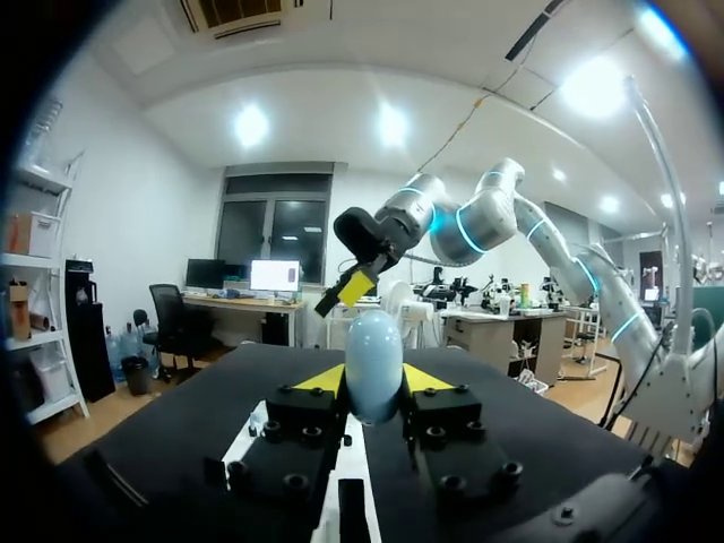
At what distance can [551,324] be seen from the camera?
1.488m

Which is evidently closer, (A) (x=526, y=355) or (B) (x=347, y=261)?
(A) (x=526, y=355)

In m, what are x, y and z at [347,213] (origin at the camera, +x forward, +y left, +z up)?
(0.353, 0.038, 0.096)

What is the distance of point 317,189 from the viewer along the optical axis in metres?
2.859

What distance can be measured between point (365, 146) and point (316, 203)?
0.967 m

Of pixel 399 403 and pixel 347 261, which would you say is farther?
pixel 347 261

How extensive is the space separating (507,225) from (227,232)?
129.44 inches

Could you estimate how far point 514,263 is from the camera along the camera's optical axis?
2.850 metres

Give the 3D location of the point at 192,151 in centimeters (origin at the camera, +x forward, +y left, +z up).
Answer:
(197.7, 219.4, 153.3)

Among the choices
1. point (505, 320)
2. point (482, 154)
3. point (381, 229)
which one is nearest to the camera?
point (381, 229)

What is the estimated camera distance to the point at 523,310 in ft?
4.964

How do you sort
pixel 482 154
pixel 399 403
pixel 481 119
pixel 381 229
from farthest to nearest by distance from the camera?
pixel 482 154, pixel 481 119, pixel 381 229, pixel 399 403

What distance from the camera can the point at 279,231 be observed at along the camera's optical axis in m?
2.824

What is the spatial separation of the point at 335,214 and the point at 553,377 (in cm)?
289.7

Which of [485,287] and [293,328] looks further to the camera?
[485,287]

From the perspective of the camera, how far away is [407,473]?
0.184 meters

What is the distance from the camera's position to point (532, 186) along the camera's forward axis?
2.609 metres

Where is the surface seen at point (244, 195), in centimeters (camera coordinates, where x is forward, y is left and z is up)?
(277.9, 174.1, 111.1)

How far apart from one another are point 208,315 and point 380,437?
8.114ft

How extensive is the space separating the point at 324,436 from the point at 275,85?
6.951ft

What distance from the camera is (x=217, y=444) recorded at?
185 millimetres

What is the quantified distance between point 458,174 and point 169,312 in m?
3.351

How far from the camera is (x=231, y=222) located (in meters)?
2.772
